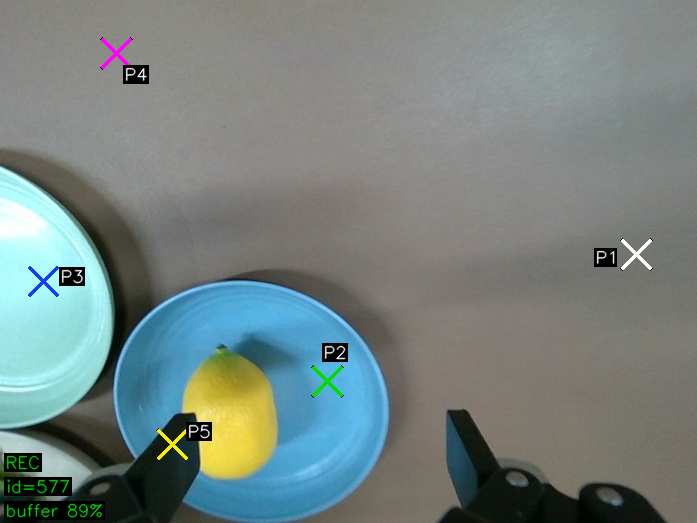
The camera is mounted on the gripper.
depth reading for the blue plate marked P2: 312 millimetres
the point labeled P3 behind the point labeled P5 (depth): 173 millimetres
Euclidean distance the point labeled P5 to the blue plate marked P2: 191 millimetres
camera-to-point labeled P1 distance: 290 millimetres
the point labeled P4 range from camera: 266 millimetres
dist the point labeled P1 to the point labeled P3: 420 millimetres
